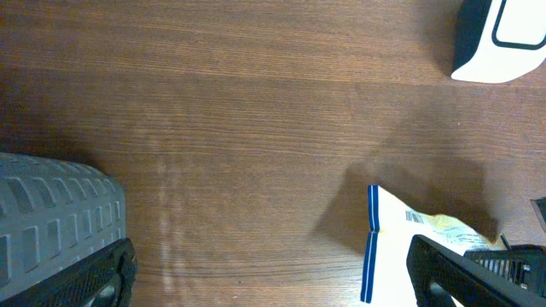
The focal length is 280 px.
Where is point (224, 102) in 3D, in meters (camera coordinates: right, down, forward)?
(-0.066, -0.069, 0.373)

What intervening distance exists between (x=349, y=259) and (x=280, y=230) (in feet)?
0.34

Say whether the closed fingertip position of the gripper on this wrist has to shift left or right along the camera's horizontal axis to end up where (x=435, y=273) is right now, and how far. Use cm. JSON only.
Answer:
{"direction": "right", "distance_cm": 4.8}

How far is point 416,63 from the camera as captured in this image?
0.40 metres

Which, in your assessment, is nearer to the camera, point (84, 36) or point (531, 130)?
point (84, 36)

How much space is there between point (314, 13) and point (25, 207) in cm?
38.0

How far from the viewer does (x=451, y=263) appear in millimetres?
75

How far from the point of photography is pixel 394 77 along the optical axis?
0.39 m

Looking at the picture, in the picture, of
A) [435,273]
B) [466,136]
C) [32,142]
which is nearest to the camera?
[435,273]

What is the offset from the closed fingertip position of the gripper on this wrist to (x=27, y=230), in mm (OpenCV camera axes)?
(-154, 14, 78)

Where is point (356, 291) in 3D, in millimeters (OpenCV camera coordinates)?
(113, 189, 380)

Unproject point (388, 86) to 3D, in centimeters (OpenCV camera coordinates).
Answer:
(16.2, -9.6, 39.1)

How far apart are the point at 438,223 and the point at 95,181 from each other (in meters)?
0.41

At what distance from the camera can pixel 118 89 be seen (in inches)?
14.29

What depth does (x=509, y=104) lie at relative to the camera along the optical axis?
1.330ft

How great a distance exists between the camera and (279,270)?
0.37 metres

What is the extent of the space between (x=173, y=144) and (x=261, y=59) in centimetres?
16.5

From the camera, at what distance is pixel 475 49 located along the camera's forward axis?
1.117 ft

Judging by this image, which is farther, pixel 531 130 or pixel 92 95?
pixel 531 130

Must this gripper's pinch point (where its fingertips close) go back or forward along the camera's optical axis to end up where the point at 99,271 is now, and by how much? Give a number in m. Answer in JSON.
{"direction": "back", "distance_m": 0.020}

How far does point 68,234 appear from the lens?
0.698ft

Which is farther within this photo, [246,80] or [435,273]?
[246,80]

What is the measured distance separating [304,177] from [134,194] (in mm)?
225

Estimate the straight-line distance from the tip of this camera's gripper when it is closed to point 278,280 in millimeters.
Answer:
309

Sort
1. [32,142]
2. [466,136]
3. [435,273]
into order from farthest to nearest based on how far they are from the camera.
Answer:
[466,136]
[32,142]
[435,273]

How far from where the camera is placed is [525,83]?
0.41 meters

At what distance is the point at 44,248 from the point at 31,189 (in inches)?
1.61
